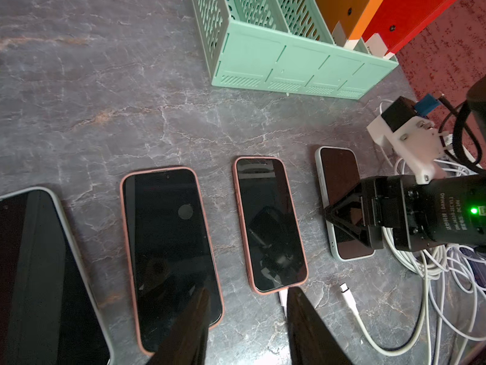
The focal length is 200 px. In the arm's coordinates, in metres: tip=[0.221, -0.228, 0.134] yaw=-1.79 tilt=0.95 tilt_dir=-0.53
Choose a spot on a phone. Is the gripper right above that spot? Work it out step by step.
Phone: pixel (168, 246)
Spot straight below the gripper: (197, 287)
Error right in the picture ≈ -0.032 m
Error up in the picture ≈ 0.034 m
Picture right, in the arm's axes = (cos(yaw), sin(yaw)) = (cos(-1.79), sin(-1.79)) = (-0.217, -0.976)
Picture up, in the arm's axes = (-sin(yaw), cos(yaw)) = (0.976, -0.217)
Move = error right × picture right + error up × picture up = -0.032 × (-0.217, -0.976) + 0.034 × (0.976, -0.217) = (0.040, 0.024) m
Goal = tip + move = (0.221, -0.228) + (0.040, 0.024) = (0.261, -0.204) m
Length of the move = √(0.040² + 0.024²) = 0.047 m
Lined up (within 0.02 m)? 0.047 ≥ 0.02, so no
